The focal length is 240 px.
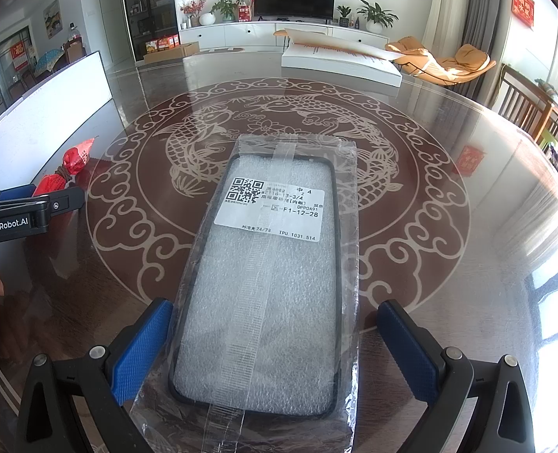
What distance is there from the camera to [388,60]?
355 millimetres

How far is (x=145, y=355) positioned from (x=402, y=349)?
103 millimetres

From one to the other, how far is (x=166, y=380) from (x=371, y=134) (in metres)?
0.24

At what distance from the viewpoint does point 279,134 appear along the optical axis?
0.20 metres

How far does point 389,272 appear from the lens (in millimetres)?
124

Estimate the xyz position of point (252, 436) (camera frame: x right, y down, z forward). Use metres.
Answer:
(-0.010, 0.085, 0.069)

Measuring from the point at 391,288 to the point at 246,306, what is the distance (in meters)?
0.08

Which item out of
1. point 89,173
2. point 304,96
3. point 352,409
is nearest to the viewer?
point 352,409

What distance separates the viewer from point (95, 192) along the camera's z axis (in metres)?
0.16

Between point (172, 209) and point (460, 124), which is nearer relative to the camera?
point (172, 209)

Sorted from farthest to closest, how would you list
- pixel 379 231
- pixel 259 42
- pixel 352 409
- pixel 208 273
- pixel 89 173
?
pixel 259 42 → pixel 89 173 → pixel 379 231 → pixel 208 273 → pixel 352 409

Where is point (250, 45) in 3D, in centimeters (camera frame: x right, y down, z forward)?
(-30.6, -206.4, 215.4)

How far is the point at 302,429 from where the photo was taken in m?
0.07

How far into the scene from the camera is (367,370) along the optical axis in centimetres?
9.3

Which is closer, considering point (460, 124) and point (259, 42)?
point (460, 124)

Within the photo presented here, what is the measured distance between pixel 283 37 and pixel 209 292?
283.3 centimetres

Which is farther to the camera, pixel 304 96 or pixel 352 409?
pixel 304 96

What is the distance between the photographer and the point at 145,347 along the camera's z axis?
0.07 metres

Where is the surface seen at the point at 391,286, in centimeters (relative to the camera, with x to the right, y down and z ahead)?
(6.2, 3.3, 11.9)

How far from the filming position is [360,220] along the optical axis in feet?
0.48

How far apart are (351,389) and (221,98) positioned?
296 mm

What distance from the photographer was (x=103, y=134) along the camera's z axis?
221 mm

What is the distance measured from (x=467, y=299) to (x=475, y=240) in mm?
53
